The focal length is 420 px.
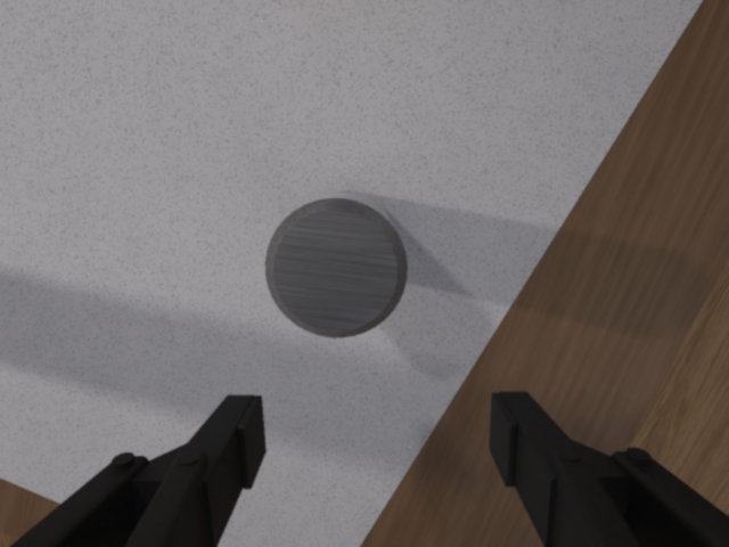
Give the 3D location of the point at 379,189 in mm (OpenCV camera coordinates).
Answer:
(10, -55, 276)

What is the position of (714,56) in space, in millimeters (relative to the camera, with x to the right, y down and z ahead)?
(216, -134, 258)

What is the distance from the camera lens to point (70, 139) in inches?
10.70

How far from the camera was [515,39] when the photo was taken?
0.256m

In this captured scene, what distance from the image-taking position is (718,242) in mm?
282

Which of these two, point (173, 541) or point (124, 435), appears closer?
point (173, 541)

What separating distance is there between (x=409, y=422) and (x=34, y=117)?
0.327 m

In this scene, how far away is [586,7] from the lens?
0.827ft

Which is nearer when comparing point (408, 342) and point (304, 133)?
point (304, 133)

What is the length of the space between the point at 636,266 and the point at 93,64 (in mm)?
377

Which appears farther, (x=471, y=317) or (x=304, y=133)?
(x=471, y=317)

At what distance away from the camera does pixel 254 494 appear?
1.073ft

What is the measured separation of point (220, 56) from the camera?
260 millimetres

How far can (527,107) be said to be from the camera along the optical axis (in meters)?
0.264

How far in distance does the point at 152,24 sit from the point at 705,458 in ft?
4.877

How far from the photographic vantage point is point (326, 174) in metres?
0.275

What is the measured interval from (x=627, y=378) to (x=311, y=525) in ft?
0.871

